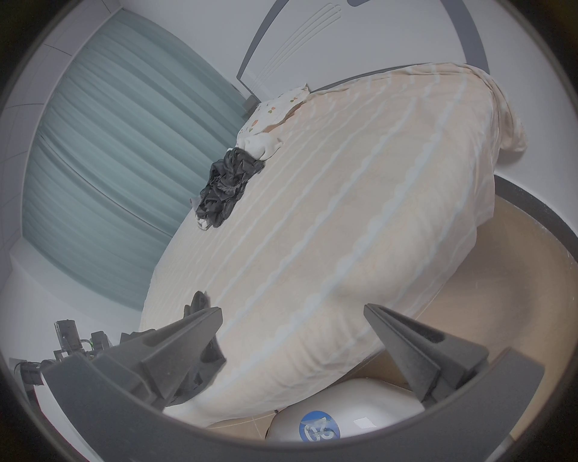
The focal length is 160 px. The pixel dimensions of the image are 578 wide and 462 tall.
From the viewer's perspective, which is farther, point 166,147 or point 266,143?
point 166,147

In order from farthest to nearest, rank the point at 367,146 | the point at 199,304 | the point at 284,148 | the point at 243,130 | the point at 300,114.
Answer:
the point at 243,130 → the point at 300,114 → the point at 284,148 → the point at 199,304 → the point at 367,146

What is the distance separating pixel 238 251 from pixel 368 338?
287 millimetres

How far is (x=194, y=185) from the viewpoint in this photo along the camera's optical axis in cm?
147.0

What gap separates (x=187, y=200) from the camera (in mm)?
1503

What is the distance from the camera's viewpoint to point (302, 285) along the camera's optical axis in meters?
0.189

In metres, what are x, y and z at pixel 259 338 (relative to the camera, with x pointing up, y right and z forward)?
(-0.146, -0.041, 0.187)

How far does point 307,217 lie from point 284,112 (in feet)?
2.317

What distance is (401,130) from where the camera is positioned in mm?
195

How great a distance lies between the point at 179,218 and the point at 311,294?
6.200 feet

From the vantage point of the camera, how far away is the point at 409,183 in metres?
0.155

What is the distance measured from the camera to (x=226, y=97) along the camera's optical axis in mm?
1194

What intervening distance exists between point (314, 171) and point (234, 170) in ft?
1.118

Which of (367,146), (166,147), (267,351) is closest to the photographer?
(267,351)

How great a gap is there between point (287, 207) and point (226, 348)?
272mm

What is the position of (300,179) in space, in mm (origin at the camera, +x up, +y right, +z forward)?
(109, 24, 315)

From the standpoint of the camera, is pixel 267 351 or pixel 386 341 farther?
pixel 267 351

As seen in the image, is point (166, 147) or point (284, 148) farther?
point (166, 147)

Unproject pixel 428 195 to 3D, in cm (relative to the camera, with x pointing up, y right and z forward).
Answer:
(4.0, 15.5, 13.5)

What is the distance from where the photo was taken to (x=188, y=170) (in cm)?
136.9

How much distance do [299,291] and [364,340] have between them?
9.5 cm

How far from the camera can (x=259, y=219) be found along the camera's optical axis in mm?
344

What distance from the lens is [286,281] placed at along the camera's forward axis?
208 millimetres
